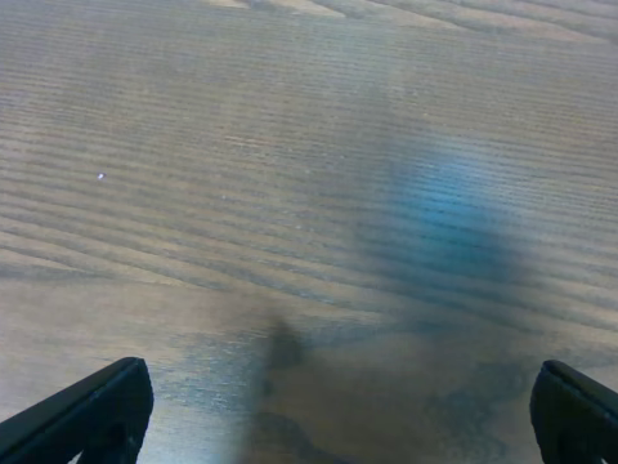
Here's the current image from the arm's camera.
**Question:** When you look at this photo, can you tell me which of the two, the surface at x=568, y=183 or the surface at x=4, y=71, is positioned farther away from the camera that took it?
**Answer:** surface at x=4, y=71

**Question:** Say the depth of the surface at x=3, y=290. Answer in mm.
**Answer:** 188

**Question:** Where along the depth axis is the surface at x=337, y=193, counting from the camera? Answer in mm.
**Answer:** 200

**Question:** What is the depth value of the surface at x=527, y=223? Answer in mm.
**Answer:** 188

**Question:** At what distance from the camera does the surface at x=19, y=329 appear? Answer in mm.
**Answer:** 181

